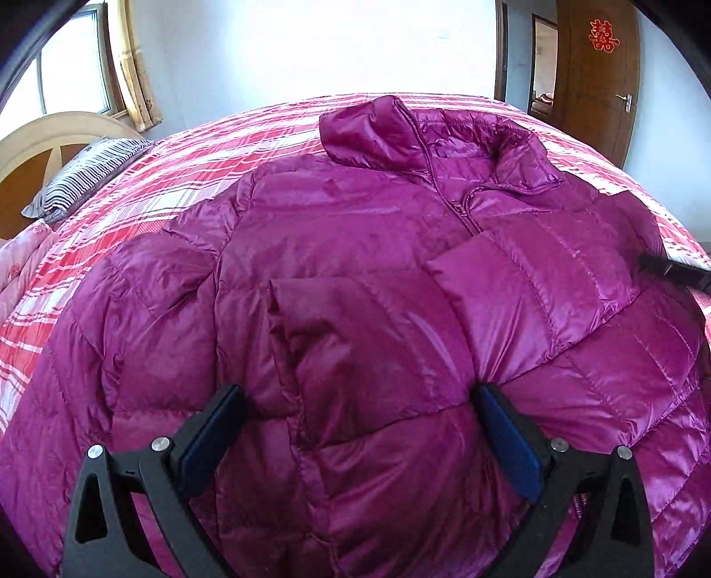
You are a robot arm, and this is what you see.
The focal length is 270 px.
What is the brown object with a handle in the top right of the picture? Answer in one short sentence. It is a door.
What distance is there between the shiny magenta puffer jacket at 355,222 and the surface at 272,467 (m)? 0.134 metres
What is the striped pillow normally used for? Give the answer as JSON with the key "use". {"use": "resting the head on while sleeping or lying down"}
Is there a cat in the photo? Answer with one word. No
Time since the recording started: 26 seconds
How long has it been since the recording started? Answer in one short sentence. It has been 26 seconds since the recording started.
